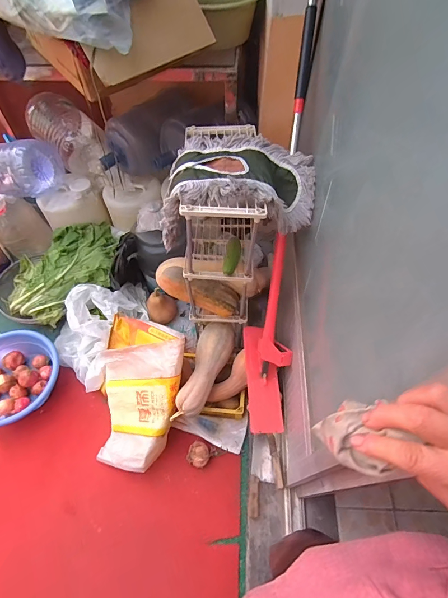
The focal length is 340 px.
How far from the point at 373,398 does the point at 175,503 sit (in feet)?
2.737

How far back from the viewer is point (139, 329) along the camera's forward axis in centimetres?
130.0

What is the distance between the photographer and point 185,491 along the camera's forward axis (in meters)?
1.288

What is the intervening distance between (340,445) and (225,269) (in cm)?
83.6

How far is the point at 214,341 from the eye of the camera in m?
1.334

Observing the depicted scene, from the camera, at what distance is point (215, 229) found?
1.253 m

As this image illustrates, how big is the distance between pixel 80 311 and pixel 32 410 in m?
0.477

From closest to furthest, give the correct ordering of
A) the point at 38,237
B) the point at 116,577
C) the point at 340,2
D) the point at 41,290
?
1. the point at 340,2
2. the point at 116,577
3. the point at 41,290
4. the point at 38,237

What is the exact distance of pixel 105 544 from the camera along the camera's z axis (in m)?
1.231

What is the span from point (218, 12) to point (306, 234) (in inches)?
36.42

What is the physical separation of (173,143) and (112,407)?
3.741ft

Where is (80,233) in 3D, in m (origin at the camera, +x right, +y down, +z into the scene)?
(-0.718, -0.328, 1.685)

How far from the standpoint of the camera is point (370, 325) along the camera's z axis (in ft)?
3.564

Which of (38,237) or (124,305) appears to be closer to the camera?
(124,305)

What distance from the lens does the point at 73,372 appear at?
1.521 meters

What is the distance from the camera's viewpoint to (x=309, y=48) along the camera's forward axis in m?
0.992

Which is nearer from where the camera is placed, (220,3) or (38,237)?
(220,3)

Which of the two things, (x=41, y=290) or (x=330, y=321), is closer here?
(x=330, y=321)

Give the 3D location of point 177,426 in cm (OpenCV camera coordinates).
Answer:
(-18.8, 51.6, 135.3)

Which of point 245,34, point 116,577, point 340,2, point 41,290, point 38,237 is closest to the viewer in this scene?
point 340,2

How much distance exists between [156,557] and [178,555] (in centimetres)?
8.1

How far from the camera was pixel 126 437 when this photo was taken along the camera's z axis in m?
1.329

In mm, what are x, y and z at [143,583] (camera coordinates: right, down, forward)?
(-287, 1011, 1191)
